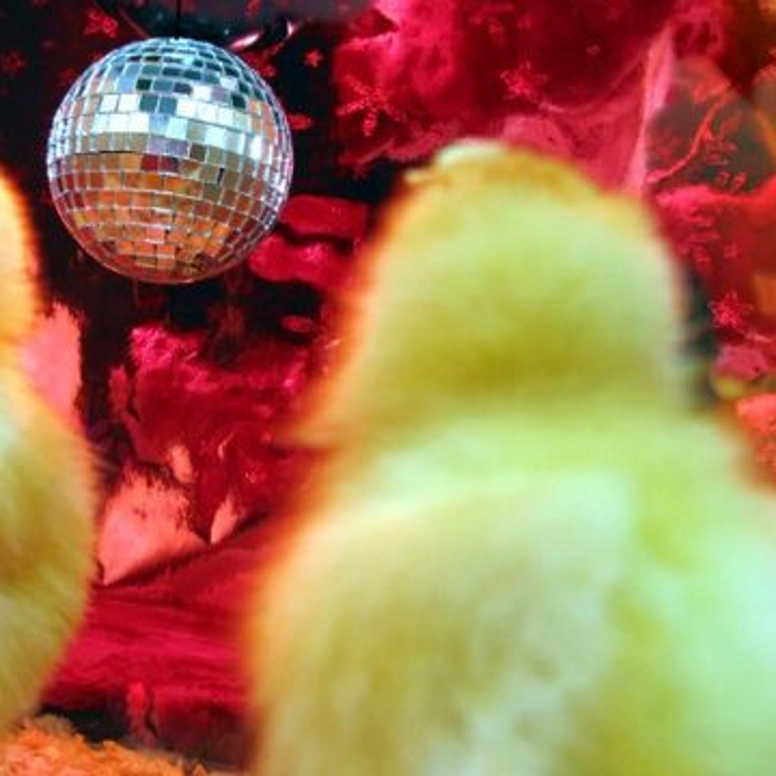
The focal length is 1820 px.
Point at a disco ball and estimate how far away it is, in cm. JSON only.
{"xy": [169, 160], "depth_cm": 39.0}
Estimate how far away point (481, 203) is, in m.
0.285
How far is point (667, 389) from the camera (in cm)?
28.4
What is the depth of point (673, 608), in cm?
25.5
